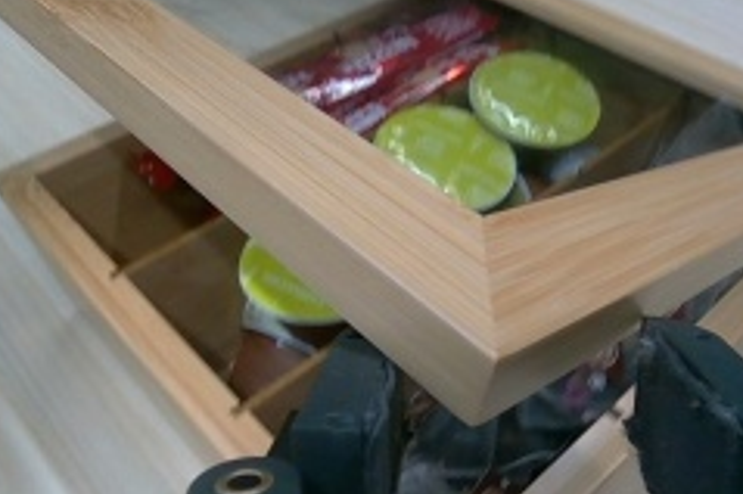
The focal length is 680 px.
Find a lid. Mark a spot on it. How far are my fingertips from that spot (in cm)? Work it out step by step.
Where the fingertips would meet: at (515, 362), depth: about 11.2 cm
Lid: at (433, 138), depth: about 25.2 cm
Ahead = object depth - fingertip depth = 25.2 - 11.2 = 14.0 cm
Right of the fingertips: about -1.9 cm
Down from the fingertips: about -7.5 cm
Total distance = sqrt(ahead^2 + right^2 + down^2) = sqrt(14.0^2 + (-1.9)^2 + (-7.5)^2) = 16.0 cm
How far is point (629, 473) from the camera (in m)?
0.184
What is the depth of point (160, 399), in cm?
26.2
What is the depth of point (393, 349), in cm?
8.9
